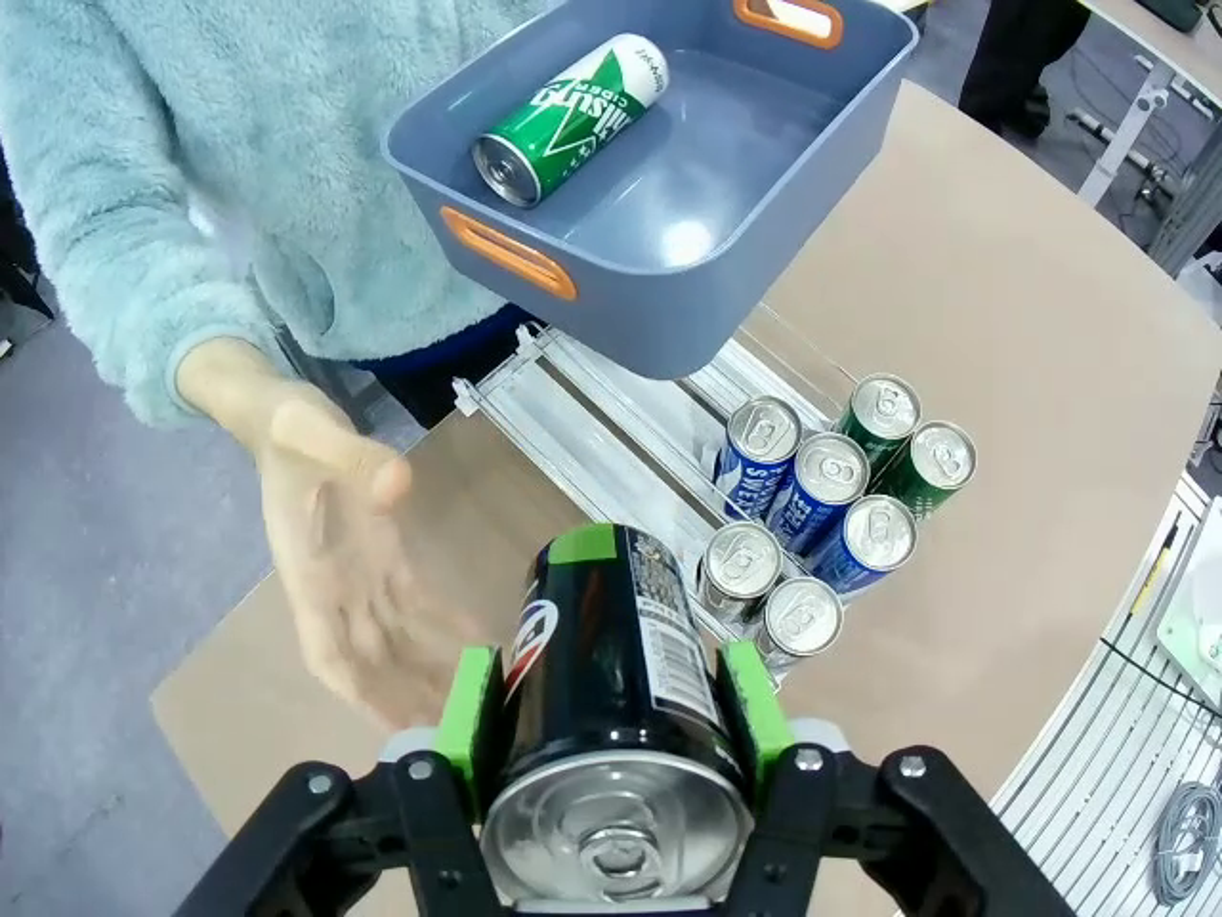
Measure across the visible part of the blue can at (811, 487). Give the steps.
Actual size: about 4.4 cm
Edge pixels: (793, 470), (841, 514)
Size in pixels = sqrt((841 - 793)^2 + (514 - 470)^2) = 65 px
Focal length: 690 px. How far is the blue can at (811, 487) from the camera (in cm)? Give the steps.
Depth = focal length * actual size / size in pixels = 690 * 4.4 / 65 = 46.7 cm
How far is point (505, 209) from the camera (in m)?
0.383
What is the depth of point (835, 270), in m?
0.672
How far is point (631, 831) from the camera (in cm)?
10.1
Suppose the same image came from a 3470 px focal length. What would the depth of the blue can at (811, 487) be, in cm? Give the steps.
Depth = focal length * actual size / size in pixels = 3470 * 4.4 / 65 = 234.9 cm
